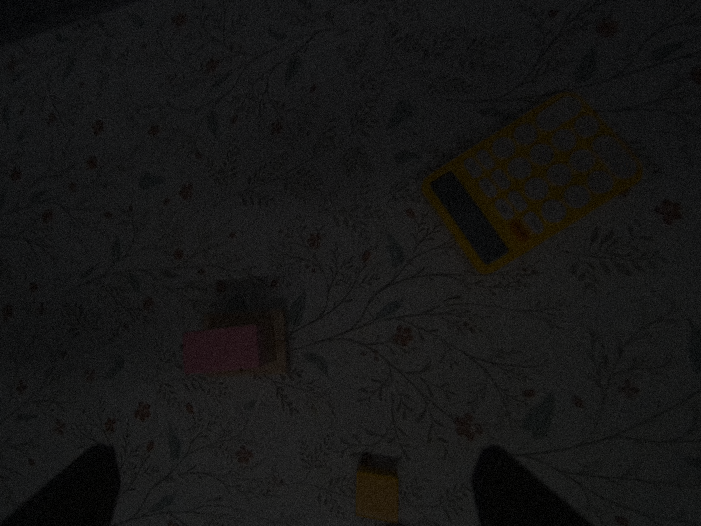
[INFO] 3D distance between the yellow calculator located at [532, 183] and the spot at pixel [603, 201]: 4.9 centimetres.
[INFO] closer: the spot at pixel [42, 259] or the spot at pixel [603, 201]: The spot at pixel [603, 201].
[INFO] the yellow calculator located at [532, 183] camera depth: 30.4 centimetres.
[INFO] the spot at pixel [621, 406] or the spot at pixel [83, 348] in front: The spot at pixel [621, 406].
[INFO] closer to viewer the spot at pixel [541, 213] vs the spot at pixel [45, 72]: The spot at pixel [541, 213].
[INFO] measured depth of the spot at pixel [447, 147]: 33.1 centimetres.
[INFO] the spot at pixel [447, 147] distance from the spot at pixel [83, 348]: 39.0 centimetres.
